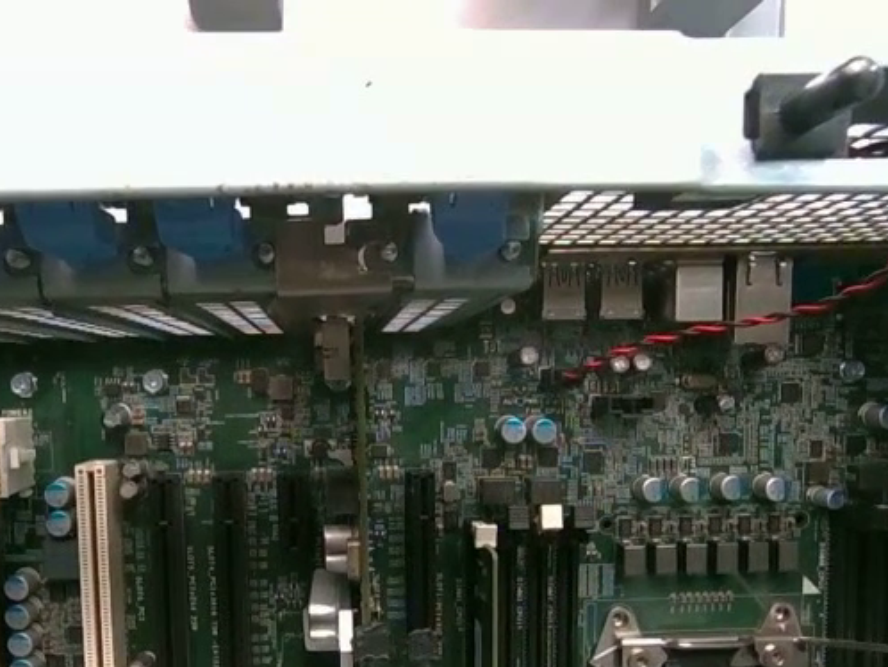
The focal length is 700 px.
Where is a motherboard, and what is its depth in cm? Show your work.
Pixel: (462, 507)
Opposite edges: (7, 521), (829, 532)
Apparent size = √((829 − 7)² + (532 − 521)²) = 822 px
Physical size ≈ 27.4 cm
Distance from the camera = focal length × physical size ÷ apparent size = 700 × 27.4 ÷ 822 = 23.3 cm
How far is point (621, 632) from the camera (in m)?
0.235
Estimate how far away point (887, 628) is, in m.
0.237
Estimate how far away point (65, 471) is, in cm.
22.6
